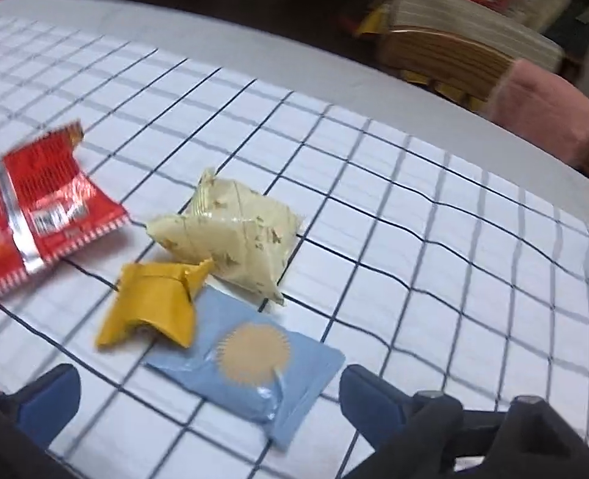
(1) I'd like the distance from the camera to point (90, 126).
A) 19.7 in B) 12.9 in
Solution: B
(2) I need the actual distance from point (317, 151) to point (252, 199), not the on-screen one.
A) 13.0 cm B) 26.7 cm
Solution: A
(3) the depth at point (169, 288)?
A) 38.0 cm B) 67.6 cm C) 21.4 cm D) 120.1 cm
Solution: C
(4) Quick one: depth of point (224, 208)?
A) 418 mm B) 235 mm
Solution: B
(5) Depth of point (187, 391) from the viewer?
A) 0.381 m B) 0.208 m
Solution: B
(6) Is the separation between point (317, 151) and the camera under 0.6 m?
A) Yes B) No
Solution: A
